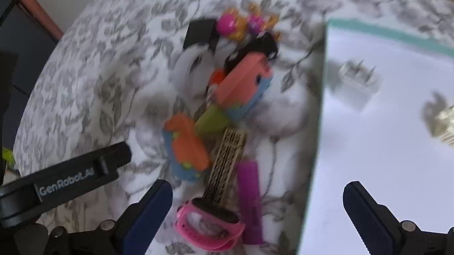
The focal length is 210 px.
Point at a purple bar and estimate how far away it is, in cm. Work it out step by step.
Location: (251, 203)
Endpoints: (237, 203), (261, 201)
Apparent size = √((261 − 237)² + (203 − 201)²) = 24 px
True size ≈ 2.2 cm
Distance from the camera = focal length × true size / apparent size = 210 × 2.2 / 24 = 19.3 cm
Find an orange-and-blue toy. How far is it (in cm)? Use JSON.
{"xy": [185, 150], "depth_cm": 19.8}
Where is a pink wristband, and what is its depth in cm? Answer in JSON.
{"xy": [208, 227], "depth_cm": 18.5}
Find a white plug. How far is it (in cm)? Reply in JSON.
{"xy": [359, 82], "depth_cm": 16.8}
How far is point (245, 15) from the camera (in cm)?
28.6
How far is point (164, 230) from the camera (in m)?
0.189
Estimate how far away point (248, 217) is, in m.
0.176
